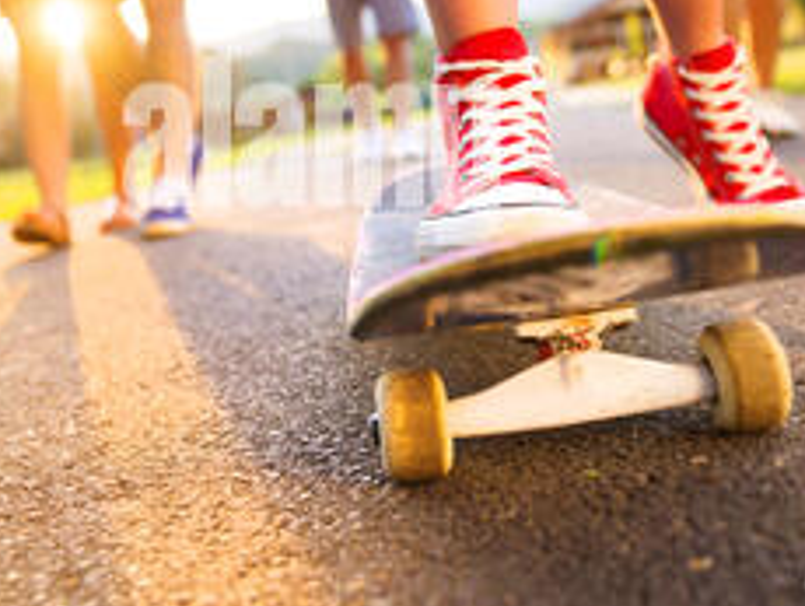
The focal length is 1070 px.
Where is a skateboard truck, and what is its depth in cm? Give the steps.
Pixel: (582, 390)
Edges: (376, 422), (785, 359)
Apparent size = sqrt((785 - 376)^2 + (422 - 359)^2) = 414 px
Real size: about 19.7 cm
Depth = focal length * real size / apparent size = 1070 * 19.7 / 414 = 50.9 cm
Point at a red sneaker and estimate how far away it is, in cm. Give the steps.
Pixel: (495, 148)
Edges: (491, 33), (498, 239)
Apparent size = sqrt((498 - 491)^2 + (239 - 33)^2) = 206 px
Real size: about 11.3 cm
Depth = focal length * real size / apparent size = 1070 * 11.3 / 206 = 58.7 cm
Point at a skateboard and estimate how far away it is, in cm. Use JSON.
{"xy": [575, 317], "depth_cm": 52.3}
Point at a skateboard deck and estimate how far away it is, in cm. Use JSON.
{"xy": [572, 260], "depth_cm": 43.6}
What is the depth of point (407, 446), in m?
0.501
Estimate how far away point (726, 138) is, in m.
0.654
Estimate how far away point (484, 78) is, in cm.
59.8
